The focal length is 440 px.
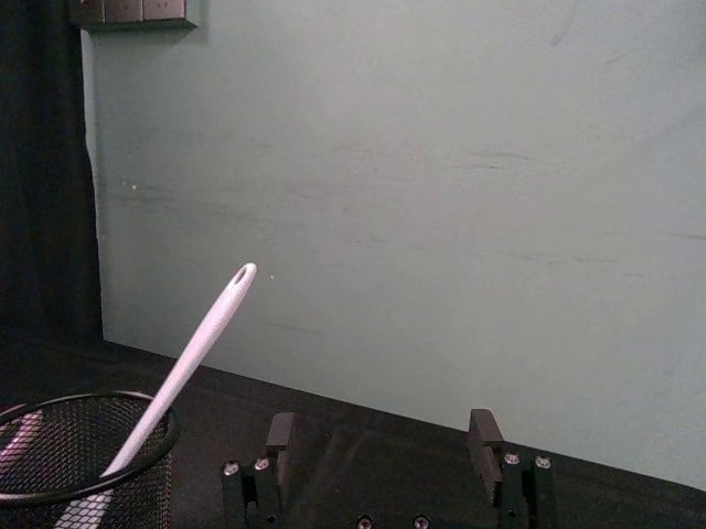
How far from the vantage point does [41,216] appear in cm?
85.2

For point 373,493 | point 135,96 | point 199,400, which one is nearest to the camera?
point 373,493

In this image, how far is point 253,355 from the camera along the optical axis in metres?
0.85

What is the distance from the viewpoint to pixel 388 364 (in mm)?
766

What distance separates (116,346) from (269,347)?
0.33 m

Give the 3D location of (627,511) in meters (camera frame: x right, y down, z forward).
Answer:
(0.210, 0.189, 0.329)

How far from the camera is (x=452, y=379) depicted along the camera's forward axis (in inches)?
28.94

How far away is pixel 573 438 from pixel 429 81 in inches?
24.02

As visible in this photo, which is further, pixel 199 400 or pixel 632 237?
pixel 632 237

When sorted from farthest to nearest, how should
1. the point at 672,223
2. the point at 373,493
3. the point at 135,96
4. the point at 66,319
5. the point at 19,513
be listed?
the point at 66,319 > the point at 135,96 > the point at 672,223 > the point at 373,493 > the point at 19,513

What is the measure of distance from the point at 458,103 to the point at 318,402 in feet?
1.59

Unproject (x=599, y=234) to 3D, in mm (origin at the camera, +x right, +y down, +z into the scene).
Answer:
(360, -46, 628)

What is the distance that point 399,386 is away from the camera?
2.514 ft

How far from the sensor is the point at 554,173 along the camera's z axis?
634 mm

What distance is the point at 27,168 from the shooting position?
0.82 meters

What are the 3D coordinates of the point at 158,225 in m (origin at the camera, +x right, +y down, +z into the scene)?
(-0.391, -0.081, 0.873)

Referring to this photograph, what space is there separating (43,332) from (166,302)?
0.34 metres

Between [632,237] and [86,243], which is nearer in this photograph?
[632,237]

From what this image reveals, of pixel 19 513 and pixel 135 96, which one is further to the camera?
pixel 135 96

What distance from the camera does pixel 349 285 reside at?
764mm

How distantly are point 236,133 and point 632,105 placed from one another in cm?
62.5

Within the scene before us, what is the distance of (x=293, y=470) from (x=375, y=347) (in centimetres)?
42.8

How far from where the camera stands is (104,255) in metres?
0.93
